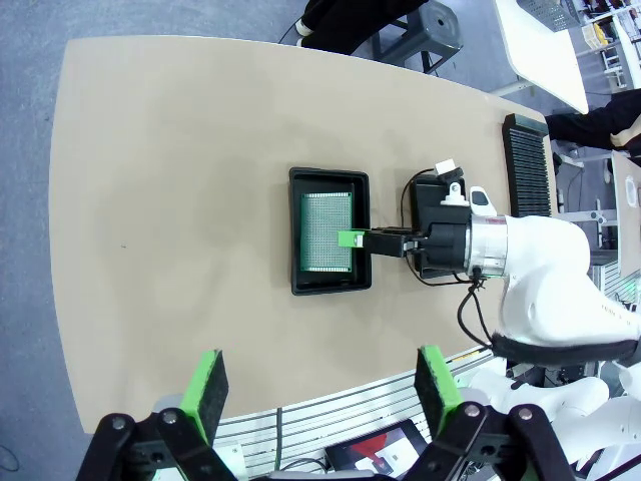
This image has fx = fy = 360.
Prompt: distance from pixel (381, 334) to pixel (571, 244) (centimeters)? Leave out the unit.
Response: 36.2

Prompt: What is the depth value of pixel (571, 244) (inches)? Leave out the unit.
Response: 15.2

